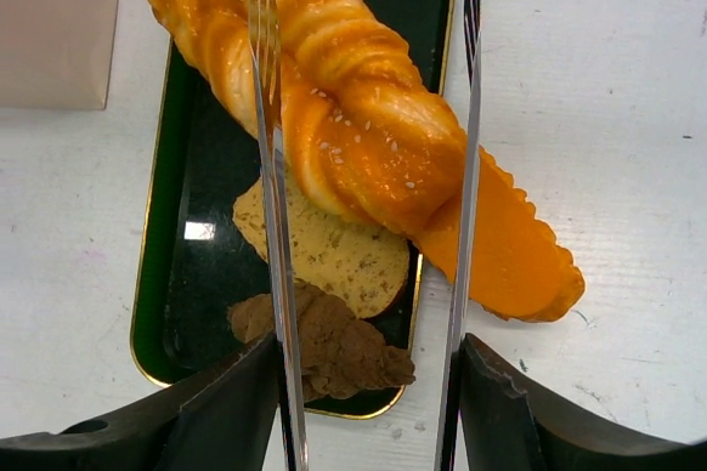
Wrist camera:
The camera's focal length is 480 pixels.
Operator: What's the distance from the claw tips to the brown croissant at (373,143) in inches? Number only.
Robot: 4.2
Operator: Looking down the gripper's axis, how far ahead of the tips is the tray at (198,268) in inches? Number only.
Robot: 5.1
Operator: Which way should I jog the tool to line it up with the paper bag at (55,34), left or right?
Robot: left
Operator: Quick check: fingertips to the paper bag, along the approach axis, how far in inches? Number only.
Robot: 9.1
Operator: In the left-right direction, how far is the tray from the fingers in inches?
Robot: 4.8 left
